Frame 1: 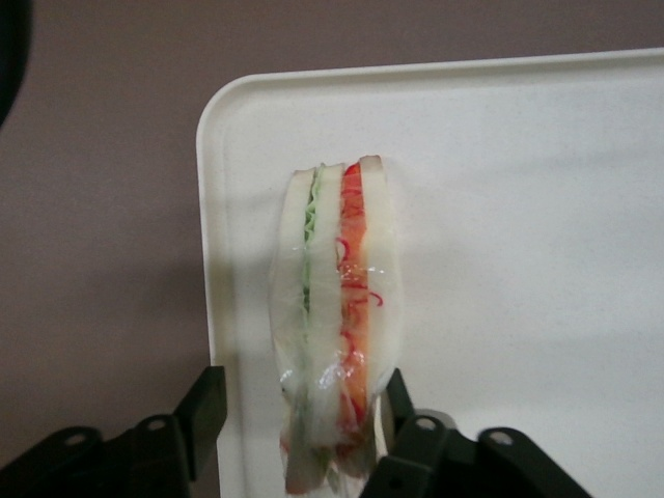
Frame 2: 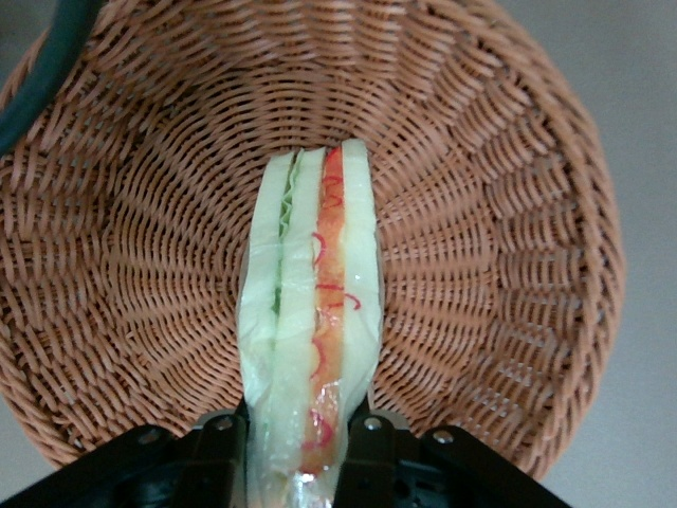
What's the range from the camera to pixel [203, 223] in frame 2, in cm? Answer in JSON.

{"answer_cm": 22.0}

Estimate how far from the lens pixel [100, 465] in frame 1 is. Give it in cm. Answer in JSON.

{"answer_cm": 10.2}

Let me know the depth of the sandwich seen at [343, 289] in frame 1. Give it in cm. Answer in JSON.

{"answer_cm": 14.8}

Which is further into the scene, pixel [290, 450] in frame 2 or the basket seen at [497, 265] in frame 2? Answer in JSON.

{"answer": "basket seen at [497, 265] in frame 2"}

